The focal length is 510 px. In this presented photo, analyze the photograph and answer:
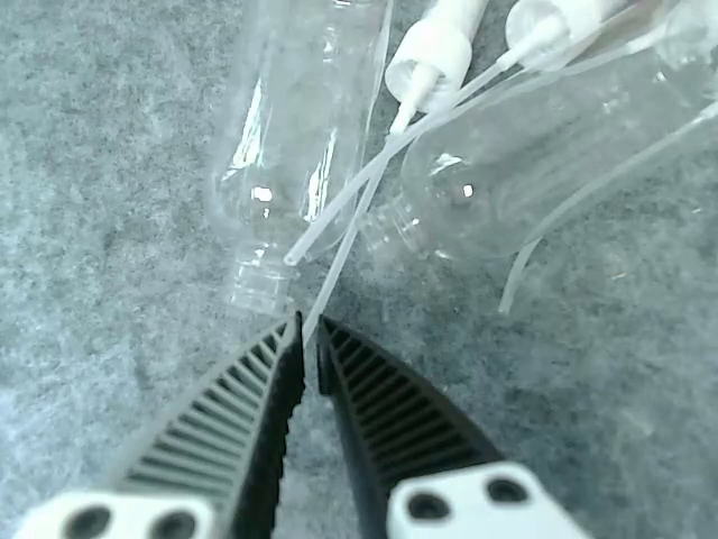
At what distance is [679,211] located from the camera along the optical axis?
0.161 m

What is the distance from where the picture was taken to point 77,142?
179 millimetres

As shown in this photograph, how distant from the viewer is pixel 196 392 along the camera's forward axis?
0.103m

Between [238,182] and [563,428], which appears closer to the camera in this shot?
[563,428]

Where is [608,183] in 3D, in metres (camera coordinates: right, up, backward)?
(0.080, 0.028, -0.162)

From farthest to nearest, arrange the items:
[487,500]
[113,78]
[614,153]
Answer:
1. [113,78]
2. [614,153]
3. [487,500]

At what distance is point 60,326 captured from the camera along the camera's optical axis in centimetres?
16.1

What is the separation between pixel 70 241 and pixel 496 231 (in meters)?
0.140

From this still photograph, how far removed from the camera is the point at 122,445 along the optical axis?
0.150 metres

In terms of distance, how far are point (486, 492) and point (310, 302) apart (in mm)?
93

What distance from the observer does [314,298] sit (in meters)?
0.159

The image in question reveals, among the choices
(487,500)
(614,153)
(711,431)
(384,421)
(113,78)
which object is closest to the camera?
(487,500)

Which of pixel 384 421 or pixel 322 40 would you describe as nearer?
pixel 384 421

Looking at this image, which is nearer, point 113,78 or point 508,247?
point 508,247

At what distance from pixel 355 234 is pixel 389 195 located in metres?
0.017

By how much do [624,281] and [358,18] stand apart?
0.130m

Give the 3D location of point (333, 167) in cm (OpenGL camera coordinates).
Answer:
(-0.8, 3.5, -17.0)

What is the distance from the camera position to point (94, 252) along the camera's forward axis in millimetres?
167

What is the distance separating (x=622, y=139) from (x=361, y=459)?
13.6 cm

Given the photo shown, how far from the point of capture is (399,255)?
16.2 cm

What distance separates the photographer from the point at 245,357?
0.117 meters

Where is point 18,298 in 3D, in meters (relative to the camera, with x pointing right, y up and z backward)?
(-0.110, -0.009, -0.164)

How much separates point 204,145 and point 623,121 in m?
0.140
